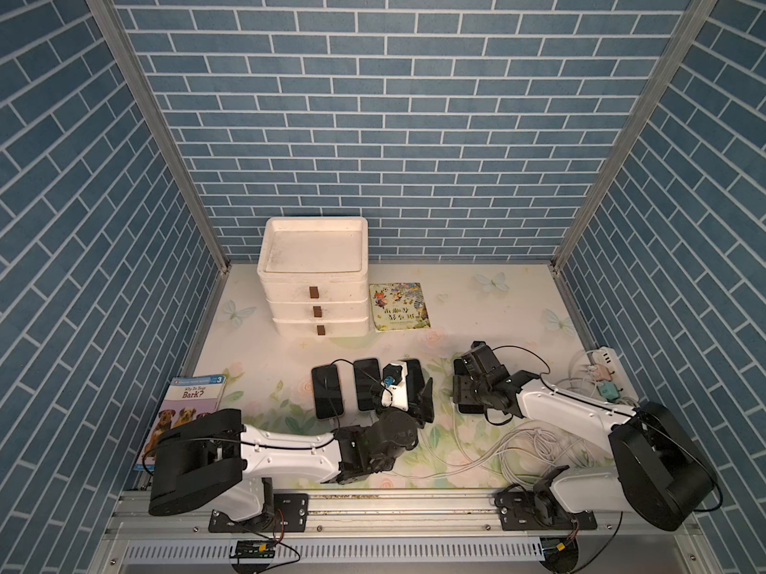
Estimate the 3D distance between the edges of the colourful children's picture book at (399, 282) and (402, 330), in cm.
17.6
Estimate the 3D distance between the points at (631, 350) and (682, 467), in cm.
55.8
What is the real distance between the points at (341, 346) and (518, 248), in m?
0.703
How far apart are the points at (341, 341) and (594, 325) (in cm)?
77.8
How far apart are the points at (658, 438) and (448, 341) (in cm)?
57.8
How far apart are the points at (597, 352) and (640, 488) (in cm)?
63.4
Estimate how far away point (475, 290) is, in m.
1.168
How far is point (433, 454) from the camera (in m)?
0.829
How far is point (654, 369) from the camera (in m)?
0.847
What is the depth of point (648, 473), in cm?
42.8
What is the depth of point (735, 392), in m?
0.664
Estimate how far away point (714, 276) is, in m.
0.700
